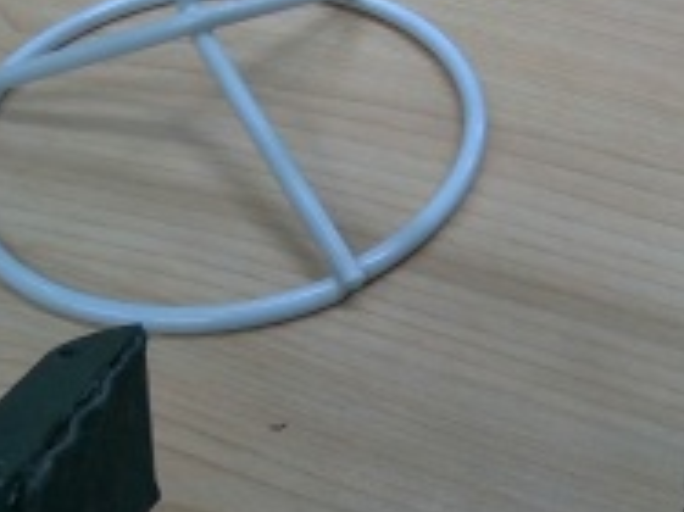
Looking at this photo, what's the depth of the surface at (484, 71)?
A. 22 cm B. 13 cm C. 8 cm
A. 22 cm
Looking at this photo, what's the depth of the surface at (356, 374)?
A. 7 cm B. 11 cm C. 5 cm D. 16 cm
D. 16 cm
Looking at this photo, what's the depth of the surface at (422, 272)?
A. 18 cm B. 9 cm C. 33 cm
A. 18 cm
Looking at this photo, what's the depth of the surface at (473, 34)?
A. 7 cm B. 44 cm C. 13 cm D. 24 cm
D. 24 cm
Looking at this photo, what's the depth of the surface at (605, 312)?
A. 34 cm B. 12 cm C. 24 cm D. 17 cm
D. 17 cm
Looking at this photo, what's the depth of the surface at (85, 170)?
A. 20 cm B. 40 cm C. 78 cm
A. 20 cm
